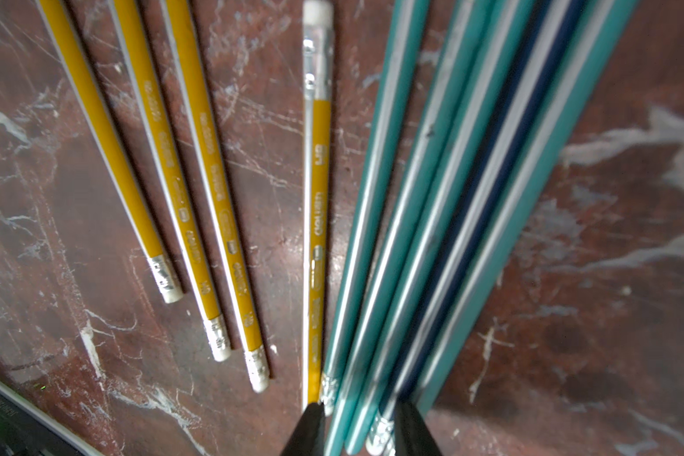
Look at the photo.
> In this image, is the yellow pencil at <128, 188> less than 0.06m from the tips of the fingers? Write 1 for yes and 0 for no.
0
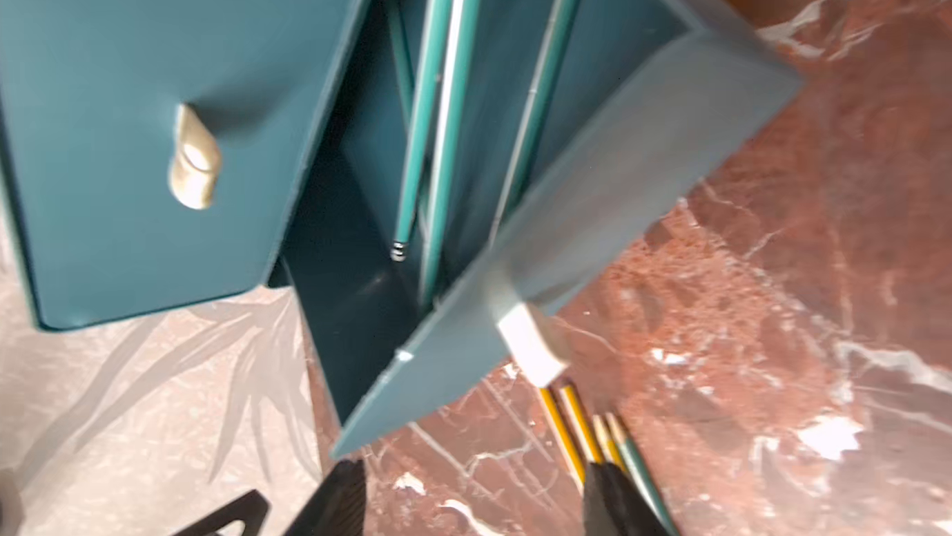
> In this image, is the yellow pencil at <573, 460> less than 0.5m from the tips of the fingers? Write 1 for yes and 0 for no.
1
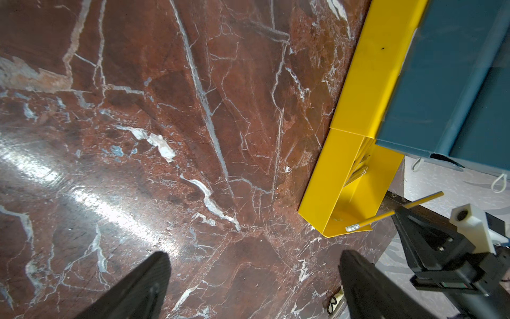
> In this image, is the yellow pencil less than 0.1m from the tips of the fingers? Write 1 for yes and 0 for no.
0
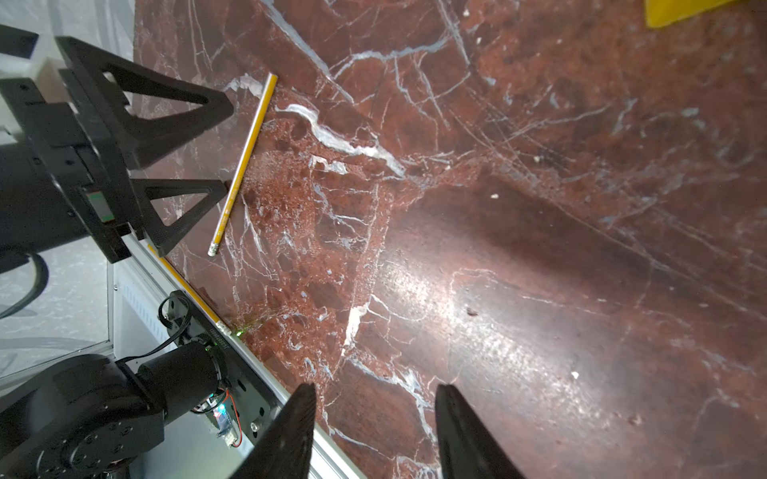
> In this image, is the yellow pencil at <270, 82> less than 0.1m from the tips of the fingers? Write 1 for yes and 0 for no.
0
